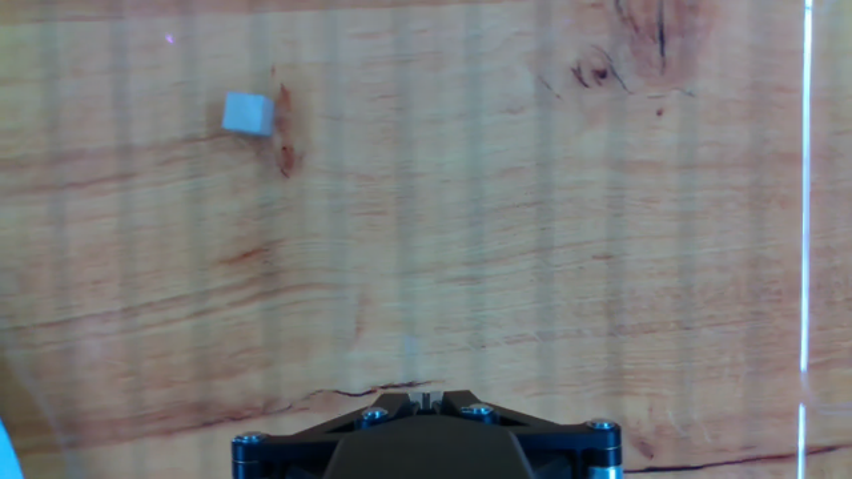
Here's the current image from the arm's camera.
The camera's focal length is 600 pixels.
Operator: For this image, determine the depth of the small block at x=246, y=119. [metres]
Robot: 0.326
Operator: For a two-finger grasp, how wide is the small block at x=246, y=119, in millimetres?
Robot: 25
